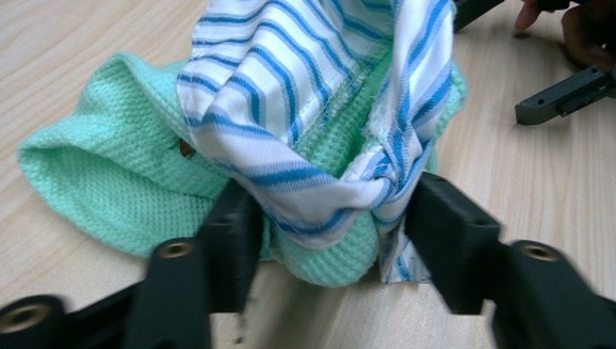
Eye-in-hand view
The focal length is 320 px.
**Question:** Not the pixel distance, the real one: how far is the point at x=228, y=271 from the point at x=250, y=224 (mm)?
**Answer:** 13

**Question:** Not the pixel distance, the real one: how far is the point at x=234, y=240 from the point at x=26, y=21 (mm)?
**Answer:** 208

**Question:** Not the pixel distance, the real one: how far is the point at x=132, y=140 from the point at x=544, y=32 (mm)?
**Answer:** 321

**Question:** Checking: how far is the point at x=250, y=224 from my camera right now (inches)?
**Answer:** 3.2

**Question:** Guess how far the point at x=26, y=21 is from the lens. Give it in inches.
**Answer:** 7.1

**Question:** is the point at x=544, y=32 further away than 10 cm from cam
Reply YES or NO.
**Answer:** YES

